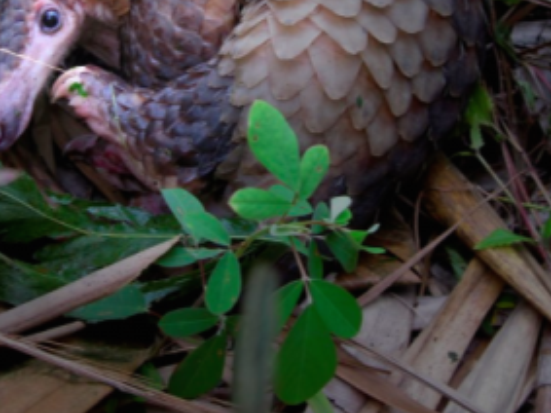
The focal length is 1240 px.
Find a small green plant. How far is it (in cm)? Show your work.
Pixel: (285, 230)
Opposite edges: (277, 394), (281, 113)
Size in the image = sqrt((281 - 277)**2 + (394 - 113)**2) = 281 px
Real size ~ 16.8 cm
Depth = focal length * real size / size in the image = 1240 * 16.8 / 281 = 74.1 cm
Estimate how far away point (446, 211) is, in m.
0.97
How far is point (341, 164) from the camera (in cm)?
90.5
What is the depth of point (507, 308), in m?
0.92
